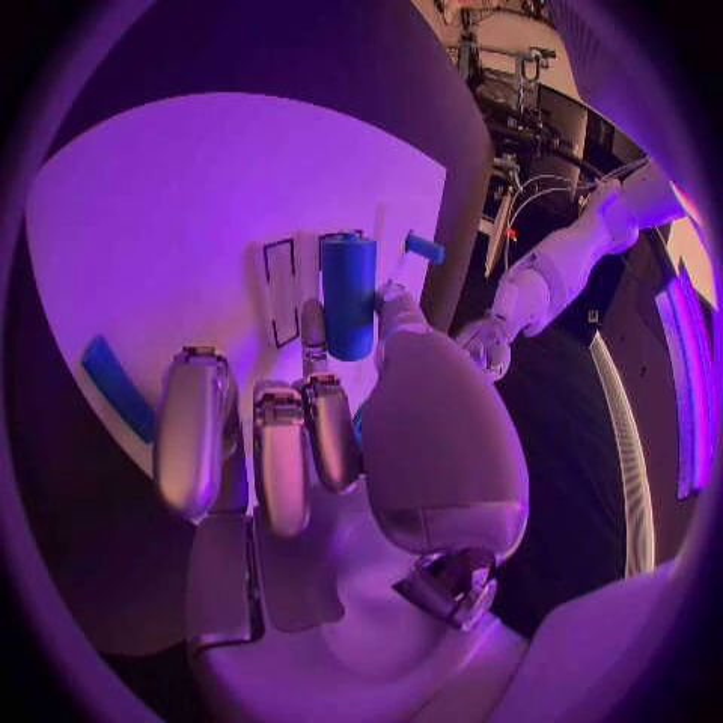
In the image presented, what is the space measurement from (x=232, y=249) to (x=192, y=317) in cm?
3.7

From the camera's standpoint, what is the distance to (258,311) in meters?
0.121

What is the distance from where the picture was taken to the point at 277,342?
0.422 ft

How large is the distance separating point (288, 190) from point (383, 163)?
0.314ft

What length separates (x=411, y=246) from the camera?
0.209 metres

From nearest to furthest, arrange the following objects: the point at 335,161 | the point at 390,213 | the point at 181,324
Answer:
the point at 181,324 → the point at 335,161 → the point at 390,213

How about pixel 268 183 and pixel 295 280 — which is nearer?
pixel 268 183

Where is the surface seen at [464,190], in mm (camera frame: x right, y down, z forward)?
(219, -280, 323)

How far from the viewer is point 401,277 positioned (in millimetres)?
241

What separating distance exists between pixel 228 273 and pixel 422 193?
227mm

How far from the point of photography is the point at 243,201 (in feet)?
0.278

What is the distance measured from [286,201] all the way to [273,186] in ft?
0.039

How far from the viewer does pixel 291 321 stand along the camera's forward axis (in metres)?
0.131

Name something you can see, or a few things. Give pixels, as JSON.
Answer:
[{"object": "flat blue strip", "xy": [116, 389]}]

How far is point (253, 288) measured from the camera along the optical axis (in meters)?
0.112

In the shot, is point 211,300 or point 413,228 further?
point 413,228

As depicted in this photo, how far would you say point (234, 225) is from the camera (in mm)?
87

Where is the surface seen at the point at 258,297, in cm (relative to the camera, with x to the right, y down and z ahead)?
(-6.2, -3.3, 11.7)
